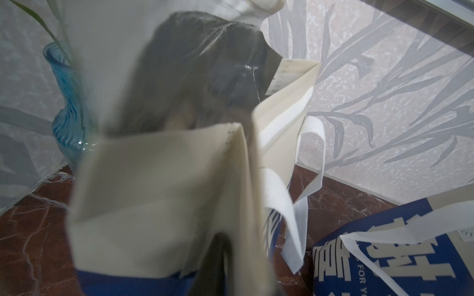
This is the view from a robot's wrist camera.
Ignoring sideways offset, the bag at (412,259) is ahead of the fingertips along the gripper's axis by 0.044m.
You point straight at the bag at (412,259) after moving 0.187m right and 0.090m down.
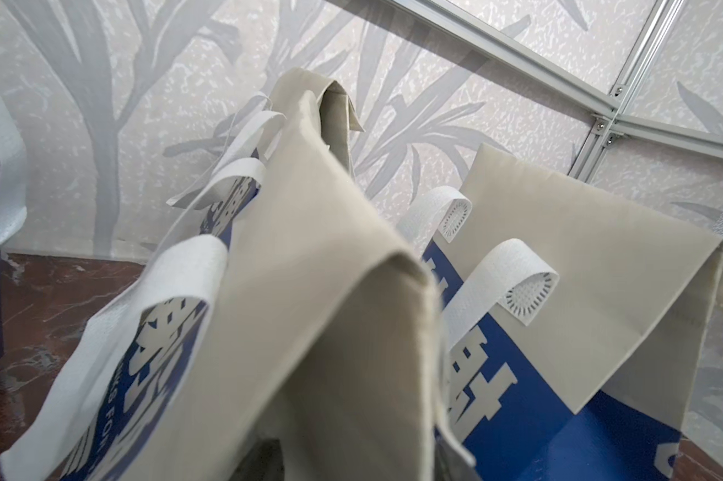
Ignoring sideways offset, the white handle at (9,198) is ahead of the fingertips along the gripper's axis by 0.135m.
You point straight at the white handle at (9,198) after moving 0.195m left and 0.018m up.
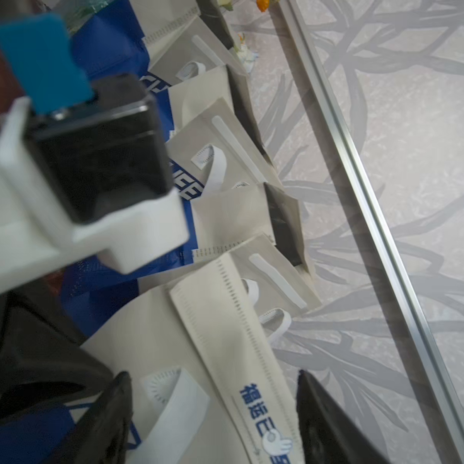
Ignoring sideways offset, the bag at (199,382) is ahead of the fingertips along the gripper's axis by 0.030m.
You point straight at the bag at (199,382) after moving 0.008m left and 0.042m down.
